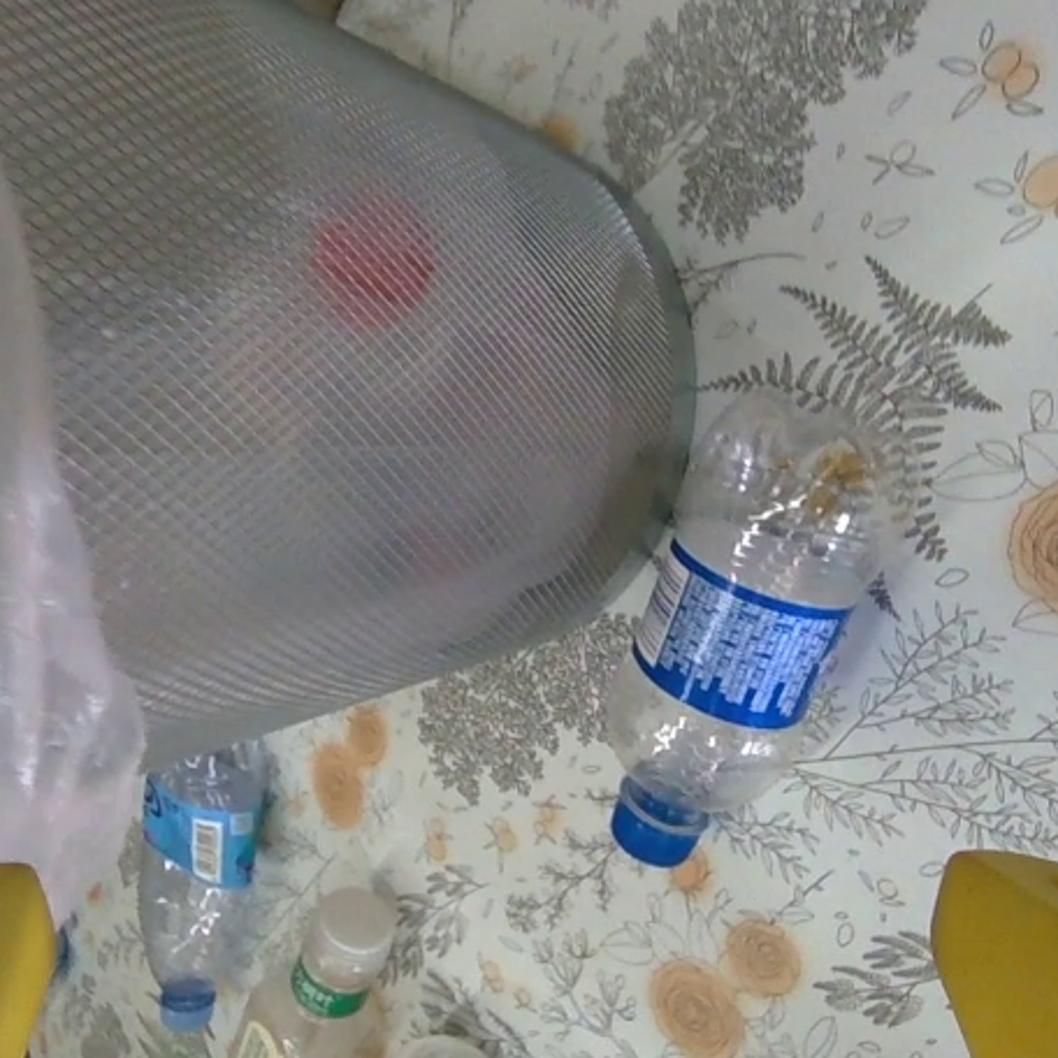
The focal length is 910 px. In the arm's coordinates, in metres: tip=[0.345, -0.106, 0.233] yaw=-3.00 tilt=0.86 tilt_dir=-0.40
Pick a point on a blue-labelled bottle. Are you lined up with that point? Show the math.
Blue-labelled bottle: at (755, 616)
Going straight down, the gripper lands at: (1044, 653)
Offset right in the image ≈ -0.059 m
Offset up in the image ≈ 0.012 m
Image right, in the arm's axes = (cos(yaw), sin(yaw)) = (cos(-3.00), sin(-3.00)) = (-0.990, -0.141)
Image up, in the arm's axes = (-sin(yaw), cos(yaw)) = (0.141, -0.990)
Move = offset right * image right + offset up * image up = -0.059 * (-0.990, -0.141) + 0.012 * (0.141, -0.990) = (0.060, -0.004) m
Target = tip + move = (0.345, -0.106) + (0.060, -0.004) = (0.405, -0.110) m
Distance to move = sqrt(0.060^2 + (-0.004)^2) = 0.060 m
Lined up (within 0.02 m)? 0.060 >= 0.02, so no
